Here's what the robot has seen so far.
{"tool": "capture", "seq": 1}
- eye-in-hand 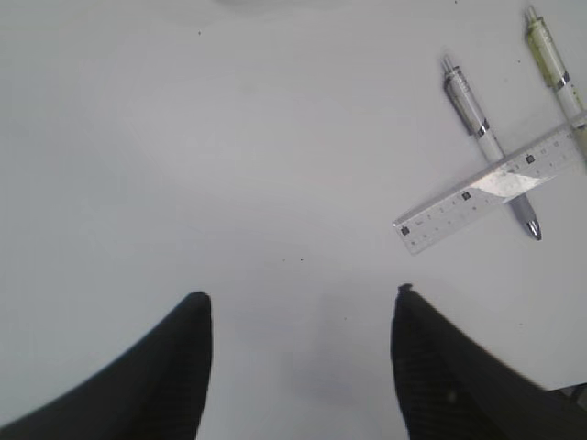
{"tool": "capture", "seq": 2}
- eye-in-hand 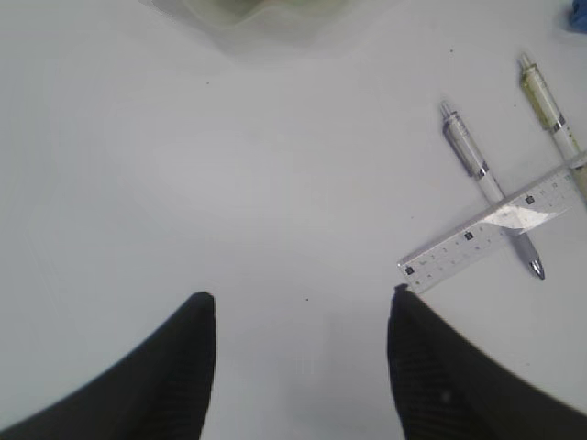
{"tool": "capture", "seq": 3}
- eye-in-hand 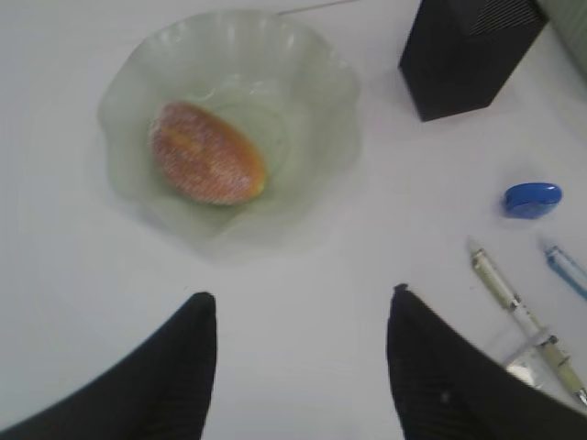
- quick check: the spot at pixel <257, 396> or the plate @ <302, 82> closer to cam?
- the spot at pixel <257, 396>
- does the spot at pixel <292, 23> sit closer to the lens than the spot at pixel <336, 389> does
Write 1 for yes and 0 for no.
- 0
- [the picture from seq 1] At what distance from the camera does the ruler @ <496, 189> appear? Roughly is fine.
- 32 cm
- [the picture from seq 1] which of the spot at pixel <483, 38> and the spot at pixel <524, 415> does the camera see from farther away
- the spot at pixel <483, 38>
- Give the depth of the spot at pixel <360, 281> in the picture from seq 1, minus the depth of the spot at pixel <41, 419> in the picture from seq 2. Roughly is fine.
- 26 cm
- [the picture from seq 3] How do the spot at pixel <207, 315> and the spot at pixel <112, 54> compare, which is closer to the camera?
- the spot at pixel <207, 315>
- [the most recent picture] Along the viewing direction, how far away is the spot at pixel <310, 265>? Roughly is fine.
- 37 cm
